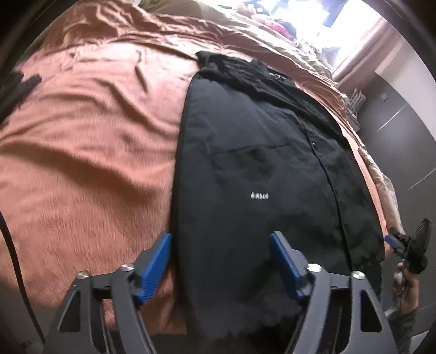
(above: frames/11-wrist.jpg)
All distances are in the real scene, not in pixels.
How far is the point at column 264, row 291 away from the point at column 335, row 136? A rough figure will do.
47 cm
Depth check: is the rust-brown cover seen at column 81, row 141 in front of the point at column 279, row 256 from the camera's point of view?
no
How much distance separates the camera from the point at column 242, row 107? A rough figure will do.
24 cm
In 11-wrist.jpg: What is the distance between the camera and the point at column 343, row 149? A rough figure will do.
37 cm
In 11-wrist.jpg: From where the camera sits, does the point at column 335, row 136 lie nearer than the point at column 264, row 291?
no
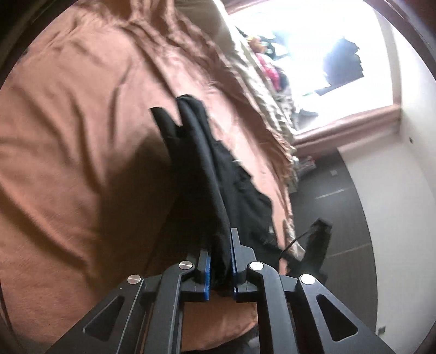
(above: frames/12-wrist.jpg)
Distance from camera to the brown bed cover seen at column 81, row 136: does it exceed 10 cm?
yes
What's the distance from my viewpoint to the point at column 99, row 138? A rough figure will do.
19 cm
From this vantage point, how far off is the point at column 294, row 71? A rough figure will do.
193 cm
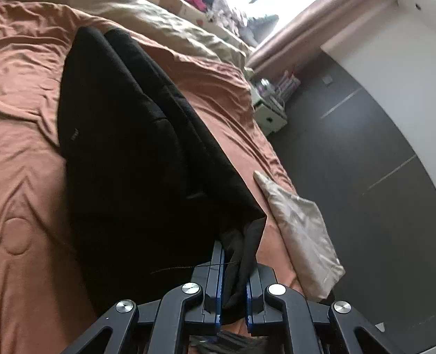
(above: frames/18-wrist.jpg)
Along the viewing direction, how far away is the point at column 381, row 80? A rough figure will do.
123 cm
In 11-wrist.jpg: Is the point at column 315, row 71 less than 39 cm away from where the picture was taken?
no
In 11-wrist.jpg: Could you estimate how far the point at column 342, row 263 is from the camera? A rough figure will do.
15 cm
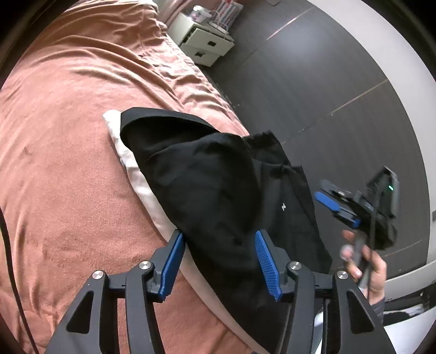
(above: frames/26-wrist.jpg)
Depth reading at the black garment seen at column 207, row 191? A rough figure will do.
12 cm
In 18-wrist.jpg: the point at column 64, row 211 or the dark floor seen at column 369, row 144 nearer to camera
the point at column 64, row 211
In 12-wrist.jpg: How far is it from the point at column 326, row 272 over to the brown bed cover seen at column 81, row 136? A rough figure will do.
191 cm
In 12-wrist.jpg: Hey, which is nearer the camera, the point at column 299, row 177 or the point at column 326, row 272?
the point at column 326, row 272
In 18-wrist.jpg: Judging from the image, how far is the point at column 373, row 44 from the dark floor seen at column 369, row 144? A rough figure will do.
101 cm
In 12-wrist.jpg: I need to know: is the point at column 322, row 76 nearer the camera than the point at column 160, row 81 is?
no
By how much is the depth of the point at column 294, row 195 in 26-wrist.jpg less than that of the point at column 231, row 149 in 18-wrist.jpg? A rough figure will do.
47 cm
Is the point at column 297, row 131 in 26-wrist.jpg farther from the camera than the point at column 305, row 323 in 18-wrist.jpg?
yes
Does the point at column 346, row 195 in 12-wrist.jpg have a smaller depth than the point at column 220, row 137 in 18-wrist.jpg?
no
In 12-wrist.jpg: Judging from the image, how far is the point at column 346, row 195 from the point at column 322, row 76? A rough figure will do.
148 cm
